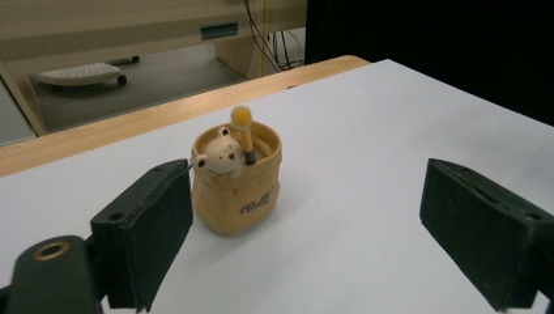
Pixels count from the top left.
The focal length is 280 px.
| depth to pixel (228, 71) | 199.0 cm |
| pixel (506, 291) z-depth | 6.5 cm |
| sensor-to-pixel (454, 109) distance | 47.9 cm |
| spatial distance pixel (203, 26) to pixel (454, 109) | 129.8 cm |
| pixel (376, 234) z distance from camera | 27.3 cm |
| lens-to-pixel (390, 263) distance | 25.0 cm |
| camera depth of pixel (339, 172) | 34.0 cm |
